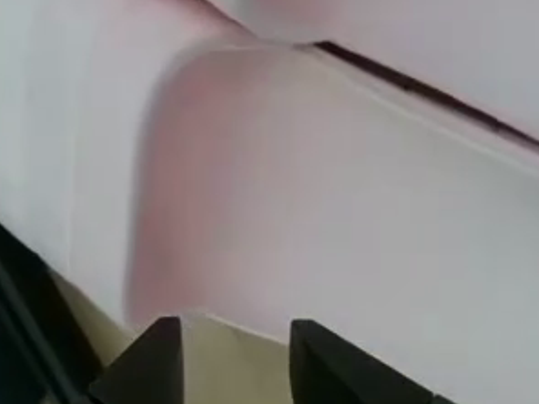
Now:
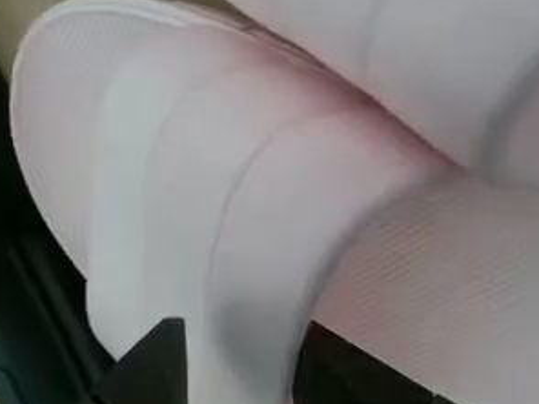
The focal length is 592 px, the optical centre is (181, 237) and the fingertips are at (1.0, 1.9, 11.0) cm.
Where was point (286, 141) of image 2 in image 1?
[122, 19]
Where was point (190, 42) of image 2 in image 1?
out of view
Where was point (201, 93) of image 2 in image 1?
out of view
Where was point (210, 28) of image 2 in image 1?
out of view
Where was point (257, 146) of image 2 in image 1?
[103, 27]
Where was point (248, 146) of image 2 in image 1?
[97, 29]
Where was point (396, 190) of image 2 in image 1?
[194, 42]
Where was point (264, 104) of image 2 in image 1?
out of view
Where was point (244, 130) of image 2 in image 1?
[96, 16]
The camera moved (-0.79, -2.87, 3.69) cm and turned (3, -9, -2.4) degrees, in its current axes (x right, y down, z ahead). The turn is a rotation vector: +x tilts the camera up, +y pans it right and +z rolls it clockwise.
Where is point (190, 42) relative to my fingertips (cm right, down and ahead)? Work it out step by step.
Same point in image 1: out of view, so can't triangulate
Estimated depth ≈ 13.1 cm
Right of the camera = (x − centre x) × depth / focal length = (190 − 181) × 13.1 / 592 = 0.2 cm
Down from the camera = (y − centre y) × depth / focal length = (42 − 237) × 13.1 / 592 = -4.3 cm
Offset = (right, down, depth) − fingertips = (0.2, -4.3, 13.1) − (1.0, 1.9, 11.0) = (-0.8, -6.2, 2.1) cm
Between the fingers? no
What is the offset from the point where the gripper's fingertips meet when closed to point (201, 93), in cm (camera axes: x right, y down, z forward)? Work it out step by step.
Same point in image 1: out of view, so can't triangulate
Estimated depth ≈ 12.2 cm
Right of the camera = (x − centre x) × depth / focal length = (201 − 181) × 12.2 / 592 = 0.4 cm
Down from the camera = (y − centre y) × depth / focal length = (93 − 237) × 12.2 / 592 = -3.0 cm
Offset = (right, down, depth) − fingertips = (0.4, -3.0, 12.2) − (1.0, 1.9, 11.0) = (-0.6, -4.9, 1.2) cm
Between the fingers? no
